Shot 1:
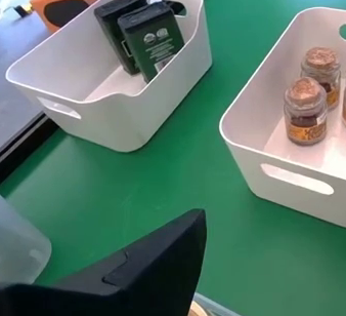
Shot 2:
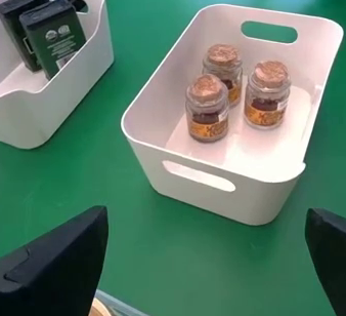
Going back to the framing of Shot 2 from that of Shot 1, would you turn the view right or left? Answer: Right
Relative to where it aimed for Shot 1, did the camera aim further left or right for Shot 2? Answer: Right
